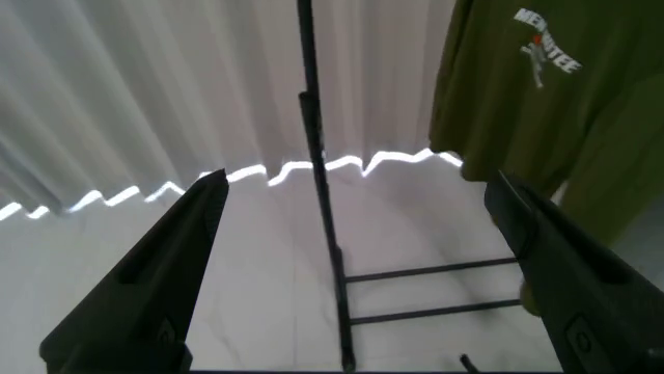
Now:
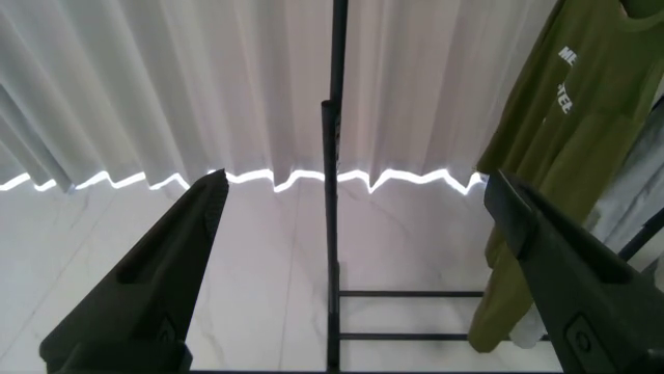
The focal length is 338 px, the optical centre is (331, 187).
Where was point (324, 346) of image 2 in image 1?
[336, 334]
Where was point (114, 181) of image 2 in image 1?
[106, 198]
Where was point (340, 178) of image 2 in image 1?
[332, 166]
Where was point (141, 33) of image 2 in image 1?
[110, 45]
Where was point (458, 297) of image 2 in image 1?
[463, 269]
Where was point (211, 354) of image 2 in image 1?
[226, 357]
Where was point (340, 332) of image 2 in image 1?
[350, 318]
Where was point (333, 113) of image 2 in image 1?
[312, 105]
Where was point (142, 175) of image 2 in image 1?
[135, 188]
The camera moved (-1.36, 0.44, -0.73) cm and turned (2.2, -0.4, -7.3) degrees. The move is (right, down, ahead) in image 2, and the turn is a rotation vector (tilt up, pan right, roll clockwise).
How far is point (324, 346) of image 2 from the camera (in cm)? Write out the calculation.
In image 1: (336, 334)
Lens distortion: small
Corrected for the turn = (336, 334) rotated by (-2.2, 0.4, 7.3) degrees = (319, 349)
Shift in x = 319 - 324 = -5 px, too small to triangulate
Depth by eye ~ 100.4 cm
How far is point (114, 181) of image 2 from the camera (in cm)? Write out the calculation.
In image 1: (106, 198)
Lens distortion: small
Corrected for the turn = (106, 198) rotated by (-2.2, 0.4, 7.3) degrees = (109, 182)
Shift in x = 109 - 114 = -5 px, too small to triangulate
Depth by eye ~ 149.0 cm
